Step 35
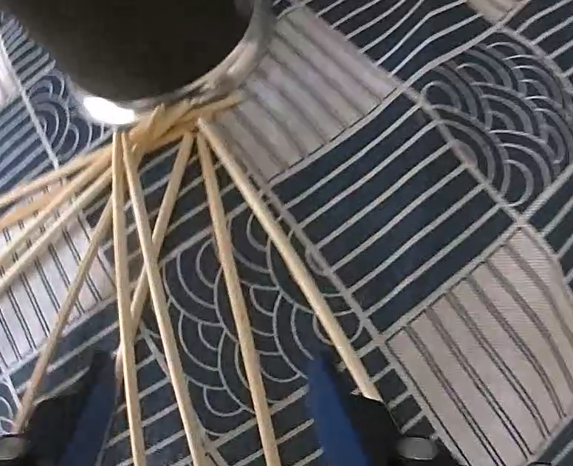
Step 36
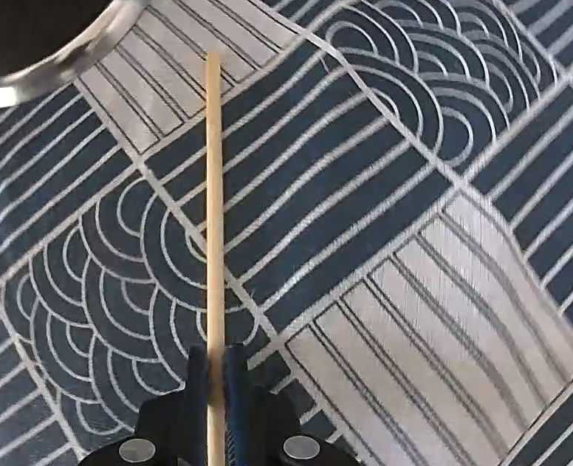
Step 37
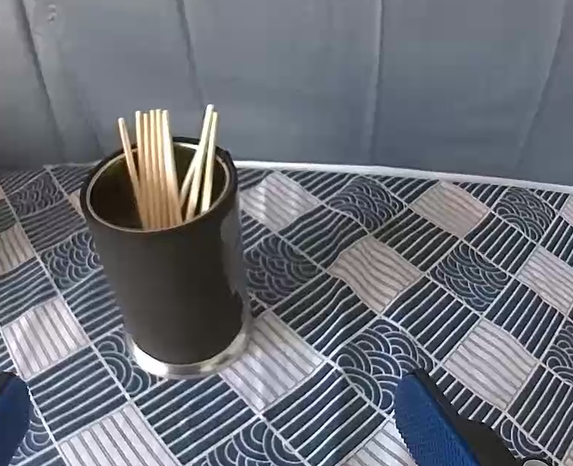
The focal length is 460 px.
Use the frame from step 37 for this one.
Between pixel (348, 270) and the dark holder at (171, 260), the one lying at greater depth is pixel (348, 270).
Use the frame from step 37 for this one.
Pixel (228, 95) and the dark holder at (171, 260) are 29.3 centimeters apart.
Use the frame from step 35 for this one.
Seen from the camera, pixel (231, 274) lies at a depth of 17.4 centimeters.
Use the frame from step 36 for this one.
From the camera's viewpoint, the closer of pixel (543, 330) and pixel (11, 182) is pixel (543, 330).
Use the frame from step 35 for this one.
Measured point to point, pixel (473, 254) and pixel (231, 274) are 9.6 centimeters apart.
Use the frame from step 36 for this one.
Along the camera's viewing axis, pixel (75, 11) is 14.6 centimeters out.
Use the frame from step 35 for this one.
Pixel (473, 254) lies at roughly 16.9 centimeters from the camera.
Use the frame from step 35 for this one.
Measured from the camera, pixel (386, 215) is 17.8 centimeters away.
